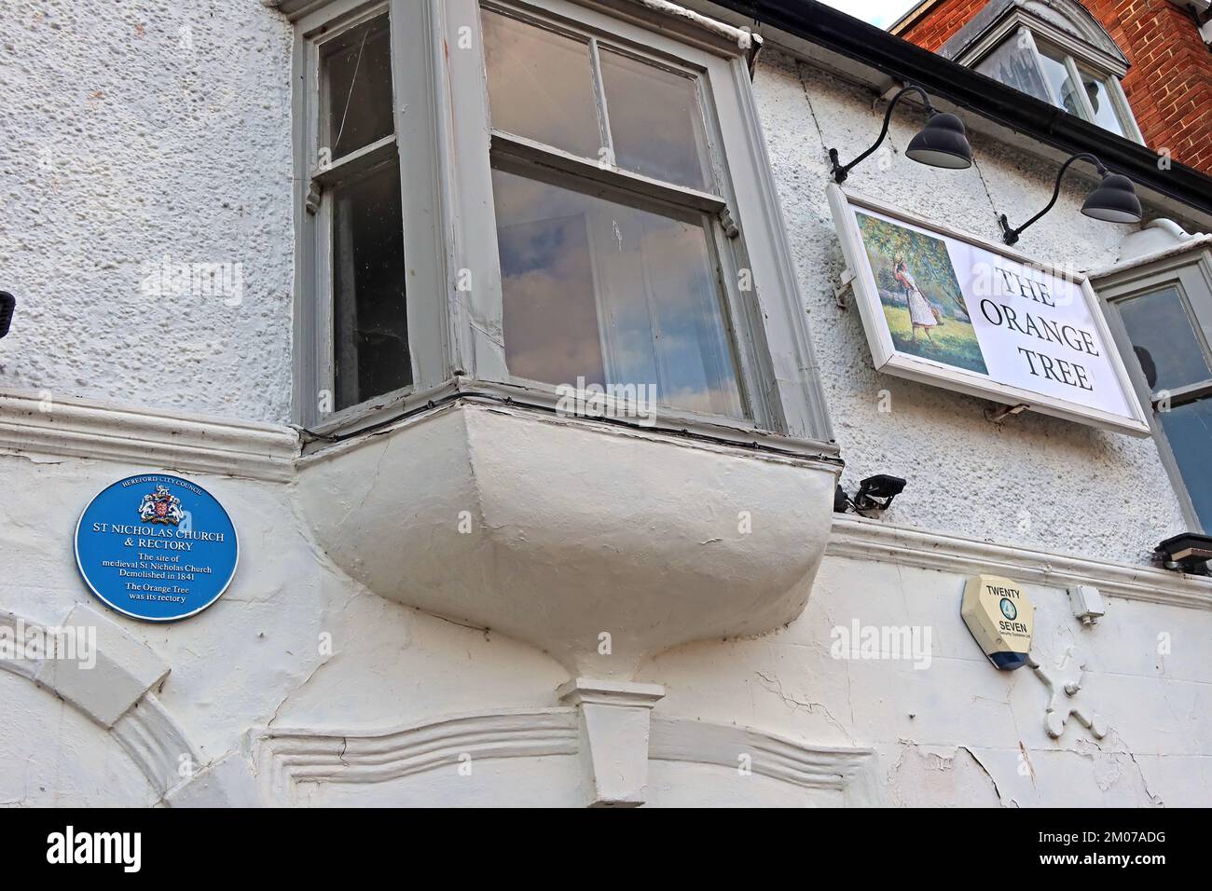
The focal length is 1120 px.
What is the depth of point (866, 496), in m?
4.590
